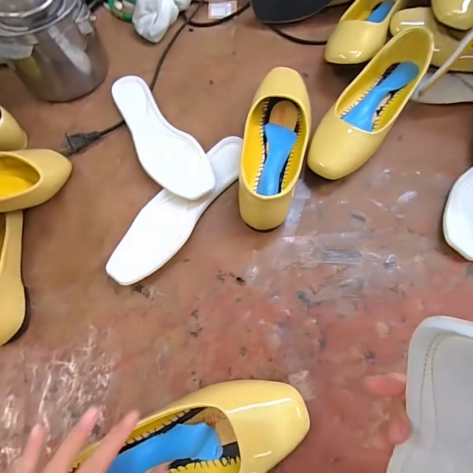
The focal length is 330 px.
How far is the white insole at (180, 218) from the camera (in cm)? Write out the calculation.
Opposite edges: (237, 136), (118, 283)
Real size parallel to the image plane ≈ 23.7 cm
Apparent size = √((237 − 118)² + (283 − 136)²) = 189 px
Distance from the camera = focal length × real size / apparent size = 330 × 23.7 / 189 = 41.4 cm
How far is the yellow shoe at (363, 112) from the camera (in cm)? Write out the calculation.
Opposite edges: (427, 30), (318, 175)
Real size parallel to the image plane ≈ 24.2 cm
Apparent size = √((427 − 318)² + (175 − 30)²) = 181 px
Distance from the camera = focal length × real size / apparent size = 330 × 24.2 / 181 = 44.1 cm
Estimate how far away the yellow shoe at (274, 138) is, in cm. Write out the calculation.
Opposite edges: (293, 69), (253, 228)
Real size parallel to the image plane ≈ 21.1 cm
Apparent size = √((293 − 253)² + (228 − 69)²) = 164 px
Distance from the camera = focal length × real size / apparent size = 330 × 21.1 / 164 = 42.5 cm
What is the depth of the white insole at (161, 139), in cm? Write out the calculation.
Opposite edges: (112, 85), (208, 193)
Real size parallel to the image plane ≈ 20.0 cm
Apparent size = √((208 − 112)² + (193 − 85)²) = 144 px
Distance from the camera = focal length × real size / apparent size = 330 × 20.0 / 144 = 45.8 cm
